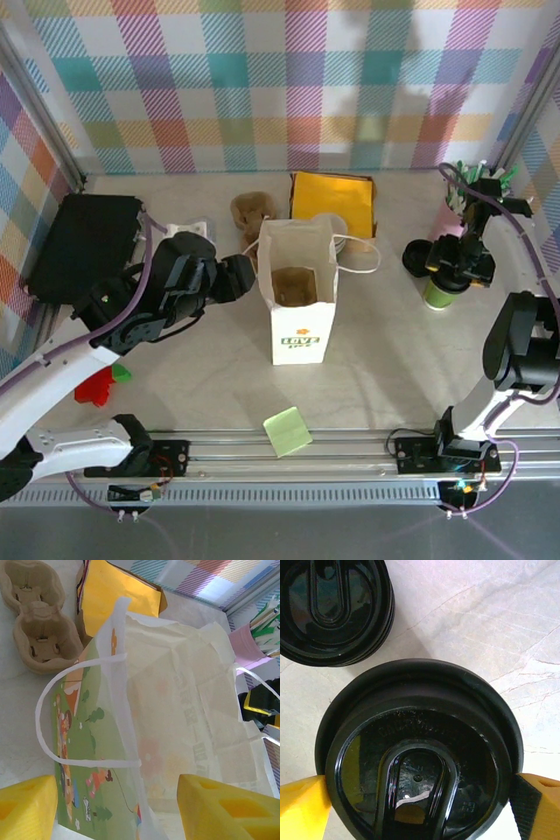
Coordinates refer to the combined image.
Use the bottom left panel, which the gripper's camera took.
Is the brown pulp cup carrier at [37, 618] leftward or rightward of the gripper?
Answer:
left
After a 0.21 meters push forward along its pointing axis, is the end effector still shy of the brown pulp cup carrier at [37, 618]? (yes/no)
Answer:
yes
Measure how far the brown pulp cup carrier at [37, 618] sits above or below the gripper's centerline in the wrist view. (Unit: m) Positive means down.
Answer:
-0.029
